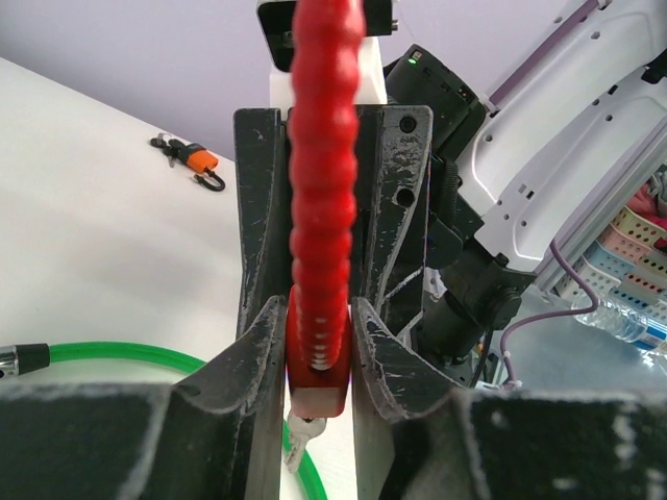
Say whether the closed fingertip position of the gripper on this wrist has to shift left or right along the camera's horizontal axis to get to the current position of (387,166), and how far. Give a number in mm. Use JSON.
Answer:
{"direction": "right", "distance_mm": 27}

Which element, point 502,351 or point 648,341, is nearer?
point 502,351

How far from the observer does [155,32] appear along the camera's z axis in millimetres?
673

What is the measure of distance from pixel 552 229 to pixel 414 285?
26.3cm

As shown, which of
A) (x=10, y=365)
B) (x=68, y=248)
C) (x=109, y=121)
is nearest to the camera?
(x=10, y=365)

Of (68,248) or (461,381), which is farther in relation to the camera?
(461,381)

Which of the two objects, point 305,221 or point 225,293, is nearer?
point 305,221

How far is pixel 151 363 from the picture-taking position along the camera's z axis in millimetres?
355

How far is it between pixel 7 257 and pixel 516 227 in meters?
0.456

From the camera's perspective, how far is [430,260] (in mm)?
328

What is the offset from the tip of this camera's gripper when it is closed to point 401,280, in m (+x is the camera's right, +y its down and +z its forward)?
(0.036, -0.004, 0.061)

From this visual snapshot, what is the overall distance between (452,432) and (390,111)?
0.578ft

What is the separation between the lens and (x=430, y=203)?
0.319 metres

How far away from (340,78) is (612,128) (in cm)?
38.5

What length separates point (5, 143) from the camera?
20.00 inches

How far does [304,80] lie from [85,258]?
0.423 m

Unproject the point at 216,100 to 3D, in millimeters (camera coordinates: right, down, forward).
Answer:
(-189, -240, 716)

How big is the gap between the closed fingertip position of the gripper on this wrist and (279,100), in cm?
11.8

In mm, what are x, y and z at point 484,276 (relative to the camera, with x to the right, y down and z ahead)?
(147, 26, 441)

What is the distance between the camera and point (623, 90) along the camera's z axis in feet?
1.157

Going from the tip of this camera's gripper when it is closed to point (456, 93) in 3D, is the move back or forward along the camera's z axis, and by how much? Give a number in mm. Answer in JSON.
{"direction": "forward", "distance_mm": 121}

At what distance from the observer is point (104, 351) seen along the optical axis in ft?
1.110

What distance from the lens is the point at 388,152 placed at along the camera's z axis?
0.638 feet

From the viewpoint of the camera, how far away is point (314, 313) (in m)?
0.091

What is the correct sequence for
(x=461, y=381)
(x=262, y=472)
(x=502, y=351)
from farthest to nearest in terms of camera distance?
1. (x=502, y=351)
2. (x=461, y=381)
3. (x=262, y=472)

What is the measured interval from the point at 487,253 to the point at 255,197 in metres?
0.305

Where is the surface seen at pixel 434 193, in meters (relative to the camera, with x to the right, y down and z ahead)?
(0.070, -0.040, 0.316)
